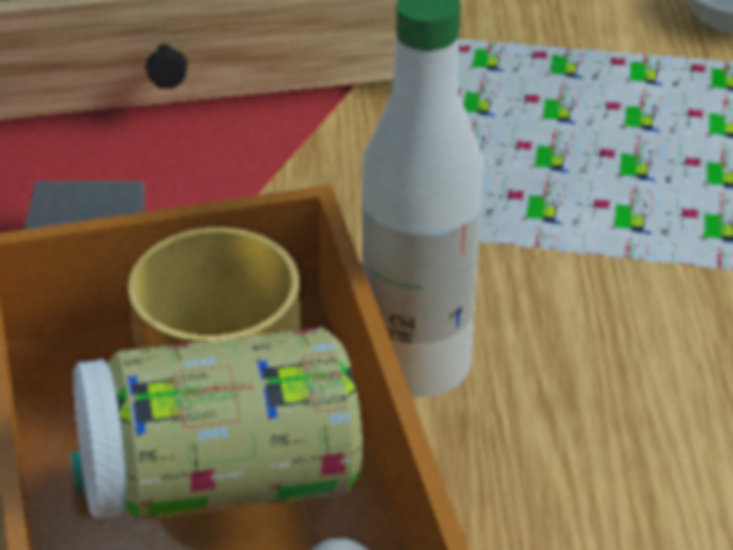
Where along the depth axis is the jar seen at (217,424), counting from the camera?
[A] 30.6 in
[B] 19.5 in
A
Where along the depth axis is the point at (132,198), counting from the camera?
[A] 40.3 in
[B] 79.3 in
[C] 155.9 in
A
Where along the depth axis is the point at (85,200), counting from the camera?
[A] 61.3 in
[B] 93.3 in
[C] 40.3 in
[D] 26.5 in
C
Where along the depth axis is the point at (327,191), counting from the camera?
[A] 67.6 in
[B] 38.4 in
B
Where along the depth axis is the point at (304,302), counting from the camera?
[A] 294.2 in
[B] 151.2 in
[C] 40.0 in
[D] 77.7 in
C
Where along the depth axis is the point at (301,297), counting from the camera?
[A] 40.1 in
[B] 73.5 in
A
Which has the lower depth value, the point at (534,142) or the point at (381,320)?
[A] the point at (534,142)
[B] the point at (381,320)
B
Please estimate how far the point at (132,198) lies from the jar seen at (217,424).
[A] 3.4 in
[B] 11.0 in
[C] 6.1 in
B
